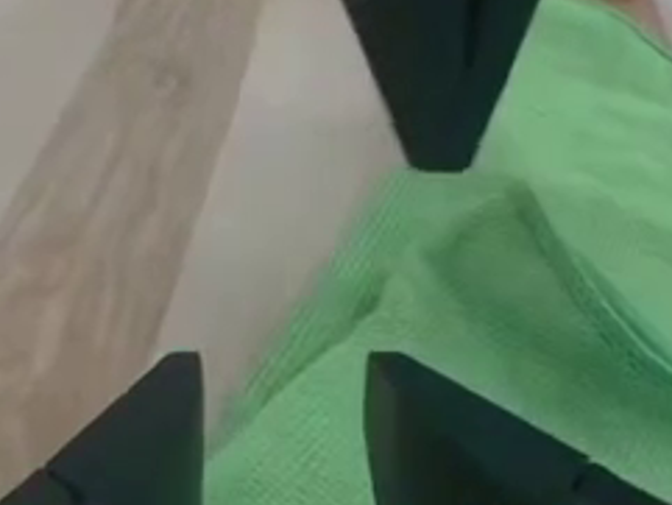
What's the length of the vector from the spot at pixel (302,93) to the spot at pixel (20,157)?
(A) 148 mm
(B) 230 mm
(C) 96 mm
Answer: C
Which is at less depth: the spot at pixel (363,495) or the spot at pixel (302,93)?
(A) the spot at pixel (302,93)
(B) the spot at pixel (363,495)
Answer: B
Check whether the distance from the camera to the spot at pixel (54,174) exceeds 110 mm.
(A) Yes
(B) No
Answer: A
